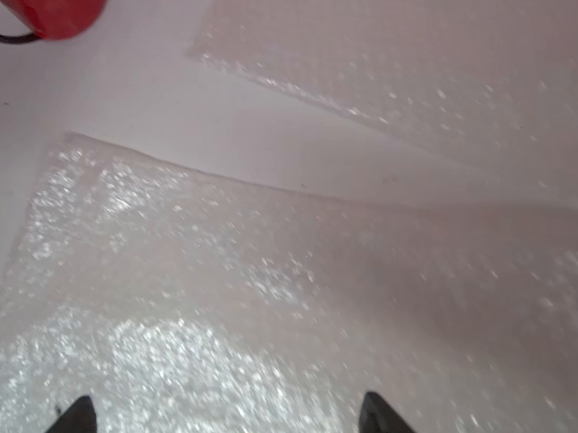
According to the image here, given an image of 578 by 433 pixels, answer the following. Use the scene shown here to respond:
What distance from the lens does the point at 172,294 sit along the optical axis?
0.23m

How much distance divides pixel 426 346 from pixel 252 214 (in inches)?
5.13

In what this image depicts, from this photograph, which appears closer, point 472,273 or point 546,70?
point 472,273

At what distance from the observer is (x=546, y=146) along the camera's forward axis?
250 millimetres

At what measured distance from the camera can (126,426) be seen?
21.4 centimetres

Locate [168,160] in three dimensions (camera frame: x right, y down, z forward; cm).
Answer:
(-9.3, -4.0, 25.8)

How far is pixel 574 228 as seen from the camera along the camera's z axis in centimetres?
23.9

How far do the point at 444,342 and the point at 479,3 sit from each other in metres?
0.22

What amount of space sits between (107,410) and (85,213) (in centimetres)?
13.2

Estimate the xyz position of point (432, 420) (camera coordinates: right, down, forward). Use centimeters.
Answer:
(7.8, 10.7, 21.4)

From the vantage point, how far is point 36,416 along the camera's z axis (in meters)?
0.22

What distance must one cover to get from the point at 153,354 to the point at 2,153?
0.21 metres

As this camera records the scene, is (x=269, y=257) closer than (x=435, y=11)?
Yes

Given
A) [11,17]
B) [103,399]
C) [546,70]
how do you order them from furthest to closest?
[11,17], [546,70], [103,399]

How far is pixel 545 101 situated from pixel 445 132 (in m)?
0.06

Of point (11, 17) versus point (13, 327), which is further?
point (11, 17)

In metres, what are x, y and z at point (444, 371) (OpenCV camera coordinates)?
(0.087, 0.083, 0.220)

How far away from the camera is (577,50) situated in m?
0.27

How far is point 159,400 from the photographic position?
8.57 inches

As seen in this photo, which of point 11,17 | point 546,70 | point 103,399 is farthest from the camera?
point 11,17

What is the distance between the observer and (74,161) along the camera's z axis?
0.26 m

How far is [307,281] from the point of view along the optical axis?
9.21 inches

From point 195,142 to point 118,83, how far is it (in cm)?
8.9
